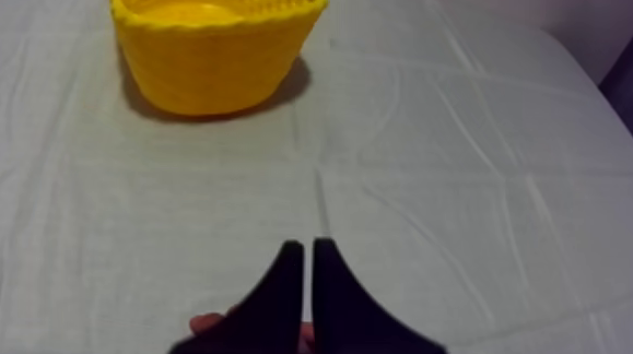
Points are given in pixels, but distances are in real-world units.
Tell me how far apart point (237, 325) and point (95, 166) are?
0.901ft

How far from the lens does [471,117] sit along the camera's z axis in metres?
0.448

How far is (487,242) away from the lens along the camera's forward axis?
34.3cm

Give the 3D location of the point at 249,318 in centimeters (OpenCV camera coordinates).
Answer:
(-1.3, 2.8, 7.9)

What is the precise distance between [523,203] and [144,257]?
34.1 cm

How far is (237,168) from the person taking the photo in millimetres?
331

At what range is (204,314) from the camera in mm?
252

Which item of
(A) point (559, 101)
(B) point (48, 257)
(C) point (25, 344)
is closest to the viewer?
(C) point (25, 344)

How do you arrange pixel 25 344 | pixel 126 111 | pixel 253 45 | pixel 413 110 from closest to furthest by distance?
1. pixel 25 344
2. pixel 253 45
3. pixel 126 111
4. pixel 413 110

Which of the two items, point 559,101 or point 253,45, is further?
point 559,101

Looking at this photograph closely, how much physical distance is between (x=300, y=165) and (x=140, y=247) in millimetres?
144

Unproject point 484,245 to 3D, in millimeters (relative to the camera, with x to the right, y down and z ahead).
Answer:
(143, 59, 340)

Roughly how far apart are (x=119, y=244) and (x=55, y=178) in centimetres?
8.1

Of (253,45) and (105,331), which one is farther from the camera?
(253,45)

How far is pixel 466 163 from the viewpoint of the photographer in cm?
39.8

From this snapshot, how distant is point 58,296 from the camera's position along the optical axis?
0.757ft

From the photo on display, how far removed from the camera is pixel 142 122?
335 mm

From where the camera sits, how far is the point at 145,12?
41.7 centimetres

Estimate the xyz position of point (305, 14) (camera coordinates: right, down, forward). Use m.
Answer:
(-0.009, -0.123, 0.305)

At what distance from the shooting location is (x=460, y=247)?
0.332 metres

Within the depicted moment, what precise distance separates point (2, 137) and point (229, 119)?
0.206 meters

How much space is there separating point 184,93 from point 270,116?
84mm

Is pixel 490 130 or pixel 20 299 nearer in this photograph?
pixel 20 299
